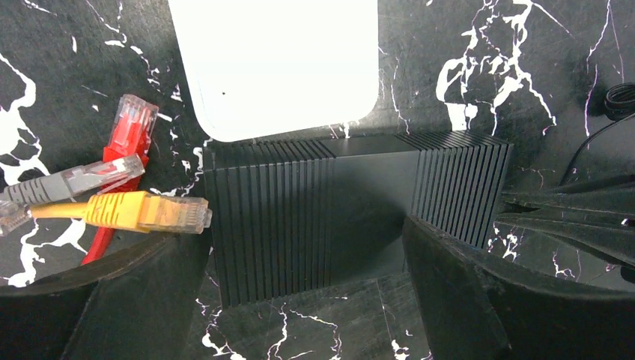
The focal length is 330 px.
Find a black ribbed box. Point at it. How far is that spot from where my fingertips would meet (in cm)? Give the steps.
Where the fingertips would meet: at (306, 221), depth ≈ 14.9 cm
Black ribbed box: at (314, 199), depth ≈ 13.2 cm
Ahead = object depth - fingertip depth = 13.2 - 14.9 = -1.7 cm
Right of the fingertips ≈ 0.3 cm
Down from the fingertips ≈ -1.1 cm
Straight-line distance = √(ahead² + right² + down²) = √((-1.7)² + 0.3² + (-1.1)²) = 2.0 cm
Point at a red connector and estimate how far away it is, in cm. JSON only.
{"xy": [135, 118], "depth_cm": 11.5}
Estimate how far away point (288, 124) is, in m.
0.12
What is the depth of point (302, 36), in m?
0.11
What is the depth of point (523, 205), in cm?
17.4
